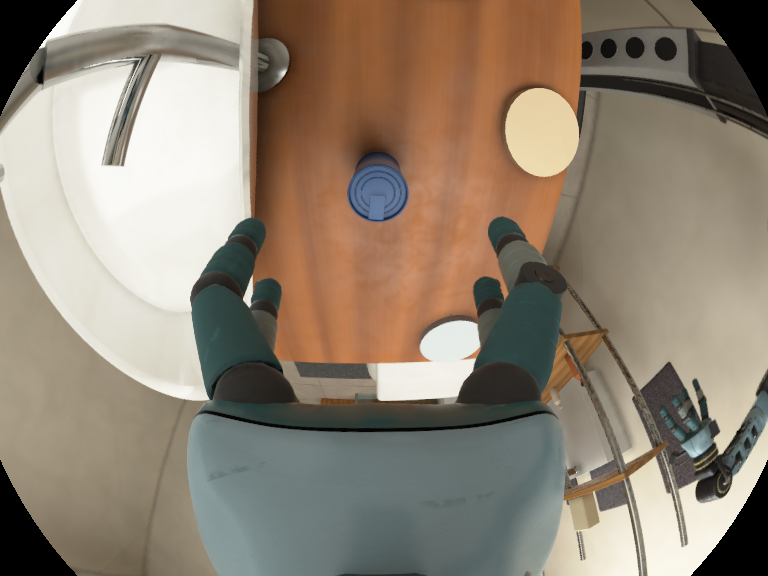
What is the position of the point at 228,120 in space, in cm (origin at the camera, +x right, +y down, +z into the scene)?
(-17.6, -18.9, 20.4)

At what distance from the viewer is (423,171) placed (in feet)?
0.904

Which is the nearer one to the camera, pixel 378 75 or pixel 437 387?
pixel 378 75

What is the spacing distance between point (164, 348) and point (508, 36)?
723mm

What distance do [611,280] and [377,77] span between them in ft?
4.381

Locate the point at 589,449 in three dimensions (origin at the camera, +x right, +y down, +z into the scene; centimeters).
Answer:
(93.2, 73.2, 71.0)

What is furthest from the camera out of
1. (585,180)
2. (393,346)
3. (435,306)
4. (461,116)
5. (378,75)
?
(585,180)

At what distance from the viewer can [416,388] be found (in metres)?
1.169

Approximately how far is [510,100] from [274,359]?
0.329 meters

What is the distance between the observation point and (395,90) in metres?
0.215

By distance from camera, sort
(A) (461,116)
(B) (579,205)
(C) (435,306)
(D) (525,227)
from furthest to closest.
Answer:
(B) (579,205) → (C) (435,306) → (D) (525,227) → (A) (461,116)

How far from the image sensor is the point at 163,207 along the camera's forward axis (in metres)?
0.264

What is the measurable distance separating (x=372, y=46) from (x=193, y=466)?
1.061ft

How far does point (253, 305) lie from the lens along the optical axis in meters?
0.115

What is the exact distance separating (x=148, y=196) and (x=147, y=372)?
33.1cm

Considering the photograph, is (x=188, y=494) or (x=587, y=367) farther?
(x=188, y=494)

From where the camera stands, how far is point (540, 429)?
0.031m

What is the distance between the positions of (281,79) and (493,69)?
0.770 ft

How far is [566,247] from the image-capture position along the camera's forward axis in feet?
4.110

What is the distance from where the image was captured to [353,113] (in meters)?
0.230

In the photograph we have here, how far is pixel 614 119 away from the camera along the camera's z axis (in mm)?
661

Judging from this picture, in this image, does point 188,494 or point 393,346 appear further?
point 188,494

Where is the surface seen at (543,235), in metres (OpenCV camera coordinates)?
(0.243, -0.080, 0.328)
